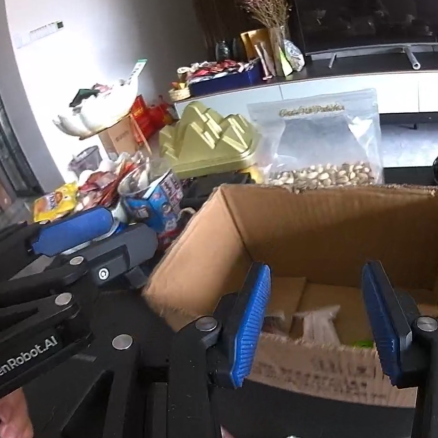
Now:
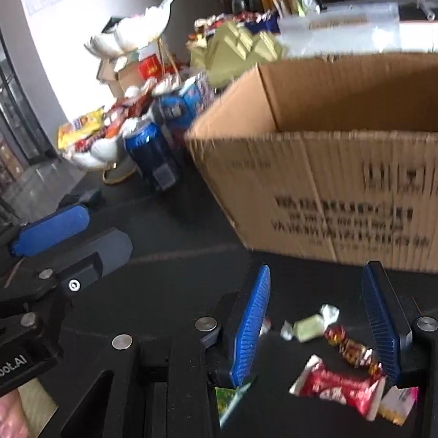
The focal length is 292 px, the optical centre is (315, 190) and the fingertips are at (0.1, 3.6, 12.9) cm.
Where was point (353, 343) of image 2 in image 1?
out of view
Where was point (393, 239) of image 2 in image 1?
[351, 392]
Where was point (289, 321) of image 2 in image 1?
out of view
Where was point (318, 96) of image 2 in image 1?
[285, 225]
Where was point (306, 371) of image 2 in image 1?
out of view
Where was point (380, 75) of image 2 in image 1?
[349, 210]
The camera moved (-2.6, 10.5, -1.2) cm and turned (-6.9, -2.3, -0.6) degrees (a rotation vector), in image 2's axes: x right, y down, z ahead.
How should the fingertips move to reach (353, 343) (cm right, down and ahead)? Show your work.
In image 1: out of view, so can't triangulate
Depth ≈ 20.0 cm
Right of the camera ≈ 2.9 cm
Down from the camera ≈ 11.7 cm
From the fingertips = (right, down, depth) − fingertips = (2.9, 11.7, 20.0) − (0.1, 3.6, 12.9) = (2.8, 8.1, 7.1) cm
Between the fingers? no
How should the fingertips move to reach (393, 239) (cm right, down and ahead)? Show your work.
In image 1: (351, 392)
Lens distortion: too large to triangulate
Depth ≈ 22.1 cm
Right of the camera ≈ 6.1 cm
Down from the camera ≈ 3.9 cm
From the fingertips = (right, down, depth) − fingertips = (6.1, 3.9, 22.1) − (0.1, 3.6, 12.9) = (6.0, 0.3, 9.2) cm
Between the fingers? no
